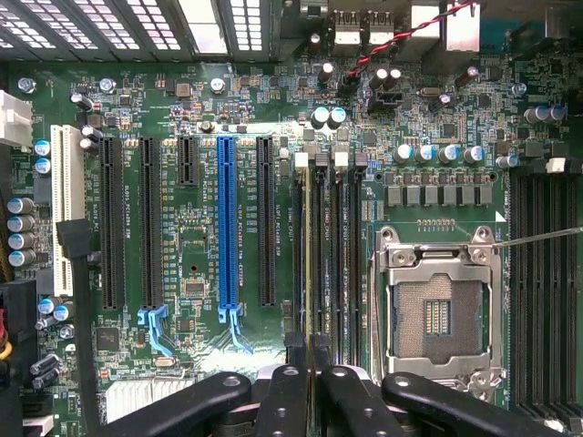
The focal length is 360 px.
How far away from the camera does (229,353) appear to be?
0.198 m

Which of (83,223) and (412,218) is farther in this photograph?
(412,218)

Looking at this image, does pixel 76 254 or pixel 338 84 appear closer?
pixel 76 254

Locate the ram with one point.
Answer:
(308, 265)

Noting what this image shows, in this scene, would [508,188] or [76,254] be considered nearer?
[76,254]

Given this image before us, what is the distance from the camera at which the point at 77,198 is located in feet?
0.608

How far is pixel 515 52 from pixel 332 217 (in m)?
0.142

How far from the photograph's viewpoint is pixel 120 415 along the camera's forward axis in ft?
0.611

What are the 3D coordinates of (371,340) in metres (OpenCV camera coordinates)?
(0.045, 0.067, 0.202)

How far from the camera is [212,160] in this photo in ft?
0.645

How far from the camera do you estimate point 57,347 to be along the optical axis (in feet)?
0.636

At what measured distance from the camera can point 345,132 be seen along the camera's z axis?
0.200m

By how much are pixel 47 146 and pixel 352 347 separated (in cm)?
19.4

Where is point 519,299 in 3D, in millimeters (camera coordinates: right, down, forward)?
(133, 44, 206)

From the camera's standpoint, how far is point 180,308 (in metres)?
0.197

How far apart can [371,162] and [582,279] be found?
14.3 cm

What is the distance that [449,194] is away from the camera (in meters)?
0.199

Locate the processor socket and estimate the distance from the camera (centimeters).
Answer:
(439, 314), 20.2 centimeters

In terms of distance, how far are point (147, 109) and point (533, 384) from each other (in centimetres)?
26.9
